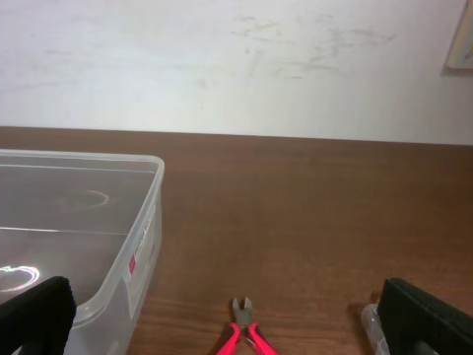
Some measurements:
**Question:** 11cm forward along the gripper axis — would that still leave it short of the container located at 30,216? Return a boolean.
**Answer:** True

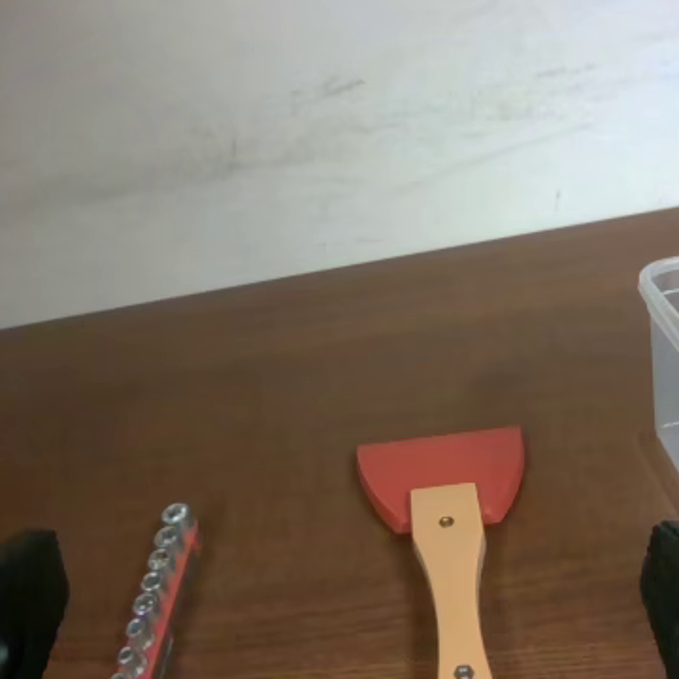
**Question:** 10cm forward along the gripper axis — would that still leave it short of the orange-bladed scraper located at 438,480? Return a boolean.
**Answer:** True

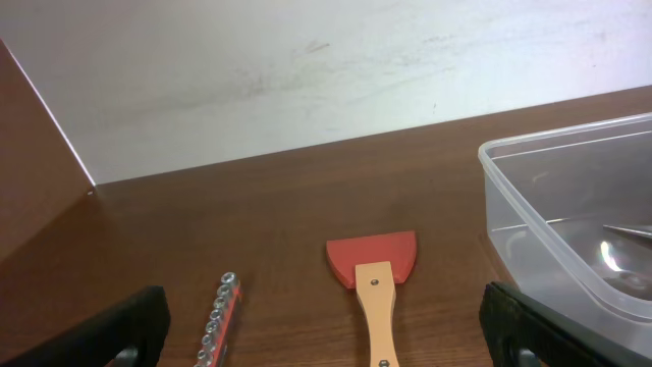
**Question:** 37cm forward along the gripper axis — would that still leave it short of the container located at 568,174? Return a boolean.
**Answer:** False

